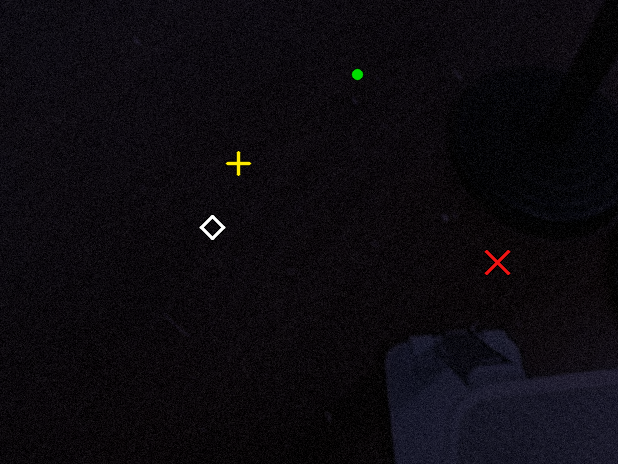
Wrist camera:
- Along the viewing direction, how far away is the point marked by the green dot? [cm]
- About 36.6 cm.
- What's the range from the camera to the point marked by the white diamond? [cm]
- About 32.5 cm.
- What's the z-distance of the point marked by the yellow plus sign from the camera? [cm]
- About 34.1 cm.
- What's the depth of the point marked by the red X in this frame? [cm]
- About 31.0 cm.
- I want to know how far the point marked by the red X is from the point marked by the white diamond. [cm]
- About 15.1 cm.
